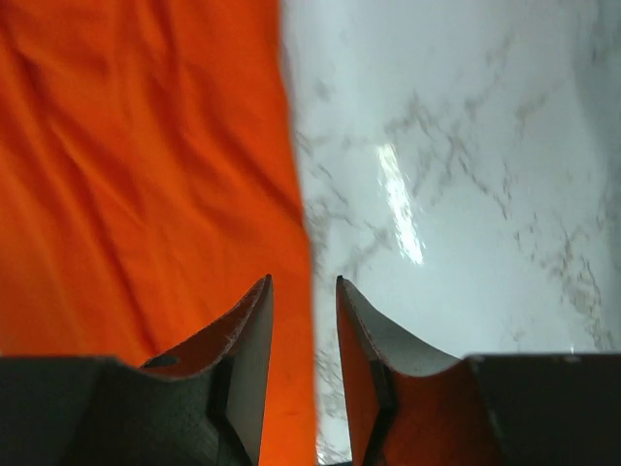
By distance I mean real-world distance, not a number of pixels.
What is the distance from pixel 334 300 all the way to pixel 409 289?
0.151 feet

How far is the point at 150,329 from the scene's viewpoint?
0.238 m

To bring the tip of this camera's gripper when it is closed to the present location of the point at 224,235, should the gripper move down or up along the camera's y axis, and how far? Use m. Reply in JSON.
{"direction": "up", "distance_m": 0.020}

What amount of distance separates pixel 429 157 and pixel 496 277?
8.2 cm

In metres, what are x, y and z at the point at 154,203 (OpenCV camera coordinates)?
(-0.089, -0.018, 0.218)

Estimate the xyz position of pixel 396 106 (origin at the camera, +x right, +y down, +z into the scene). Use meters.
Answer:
(0.046, -0.067, 0.199)

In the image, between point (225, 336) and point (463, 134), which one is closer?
point (225, 336)

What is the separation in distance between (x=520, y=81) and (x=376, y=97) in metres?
0.073

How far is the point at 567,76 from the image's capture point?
0.189 m

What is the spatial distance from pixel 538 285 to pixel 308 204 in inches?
5.63

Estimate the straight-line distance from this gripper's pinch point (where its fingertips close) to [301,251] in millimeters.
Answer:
70

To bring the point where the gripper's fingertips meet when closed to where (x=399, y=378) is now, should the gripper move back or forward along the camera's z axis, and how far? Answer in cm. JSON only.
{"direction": "back", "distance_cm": 9.7}

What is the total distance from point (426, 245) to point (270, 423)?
0.511 feet

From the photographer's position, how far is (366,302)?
117 millimetres

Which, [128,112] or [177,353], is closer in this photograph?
[177,353]

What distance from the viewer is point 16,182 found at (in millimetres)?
221

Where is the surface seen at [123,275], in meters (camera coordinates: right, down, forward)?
(-0.113, 0.025, 0.231)

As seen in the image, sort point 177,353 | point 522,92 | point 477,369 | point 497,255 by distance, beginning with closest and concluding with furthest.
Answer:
point 477,369 → point 177,353 → point 522,92 → point 497,255

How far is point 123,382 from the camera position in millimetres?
37

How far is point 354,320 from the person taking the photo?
10.0 centimetres

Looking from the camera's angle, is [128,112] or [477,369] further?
[128,112]

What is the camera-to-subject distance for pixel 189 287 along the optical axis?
23.3cm

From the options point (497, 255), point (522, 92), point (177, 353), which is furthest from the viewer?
point (497, 255)

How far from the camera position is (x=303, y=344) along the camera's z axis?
0.235 metres

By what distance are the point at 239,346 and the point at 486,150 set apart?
0.579ft

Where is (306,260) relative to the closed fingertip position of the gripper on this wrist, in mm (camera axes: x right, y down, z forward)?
(0, -5, 72)

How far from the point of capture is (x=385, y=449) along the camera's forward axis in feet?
0.216
